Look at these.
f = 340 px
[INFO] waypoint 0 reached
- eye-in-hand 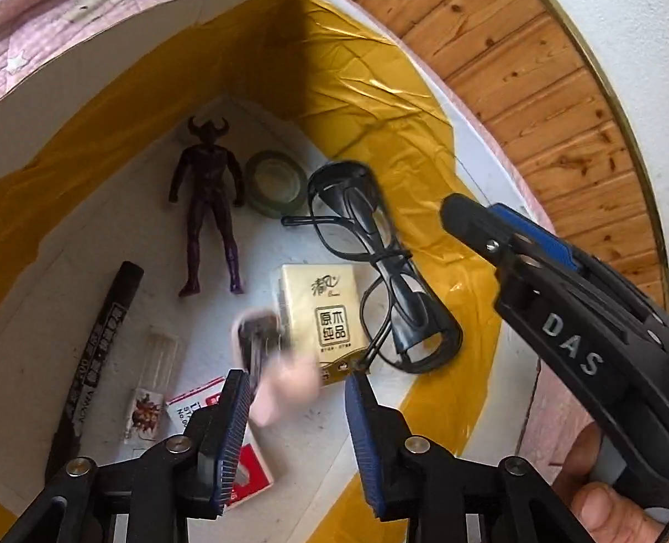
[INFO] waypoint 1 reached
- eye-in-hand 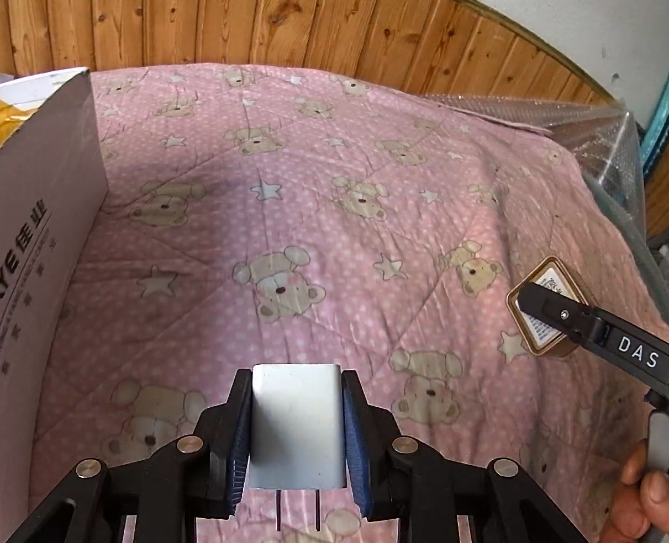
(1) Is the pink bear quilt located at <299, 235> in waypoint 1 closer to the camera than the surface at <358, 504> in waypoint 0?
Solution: No.
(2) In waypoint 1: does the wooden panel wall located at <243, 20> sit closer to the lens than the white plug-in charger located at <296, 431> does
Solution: No.
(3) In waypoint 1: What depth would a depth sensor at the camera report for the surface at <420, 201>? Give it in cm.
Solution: 34.8 centimetres.
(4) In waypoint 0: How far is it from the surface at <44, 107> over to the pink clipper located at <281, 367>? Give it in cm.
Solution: 16.5 centimetres.
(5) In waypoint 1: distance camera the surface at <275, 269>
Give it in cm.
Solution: 24.4 centimetres.
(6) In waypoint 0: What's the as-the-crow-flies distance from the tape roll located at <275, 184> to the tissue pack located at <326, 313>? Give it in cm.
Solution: 9.5 centimetres.
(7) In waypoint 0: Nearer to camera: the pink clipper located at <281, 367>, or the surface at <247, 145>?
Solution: The pink clipper located at <281, 367>.
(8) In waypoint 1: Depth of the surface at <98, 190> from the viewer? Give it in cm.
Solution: 22.4 centimetres.
